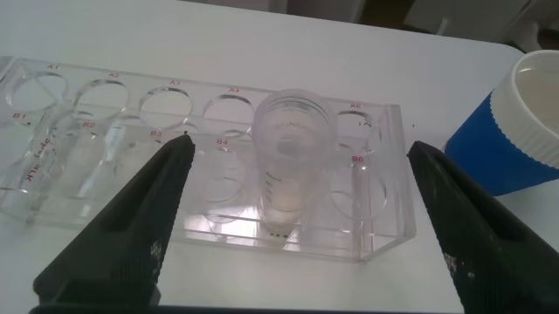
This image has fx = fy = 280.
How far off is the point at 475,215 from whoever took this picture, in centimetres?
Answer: approx. 8.3 centimetres
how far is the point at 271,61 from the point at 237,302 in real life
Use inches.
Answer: approx. 8.3 inches
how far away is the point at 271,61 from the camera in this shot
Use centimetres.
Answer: approx. 27.4 centimetres
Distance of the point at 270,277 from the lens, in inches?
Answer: approx. 7.4 inches
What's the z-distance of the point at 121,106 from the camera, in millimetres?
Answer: approx. 162 millimetres
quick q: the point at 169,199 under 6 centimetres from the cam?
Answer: nope
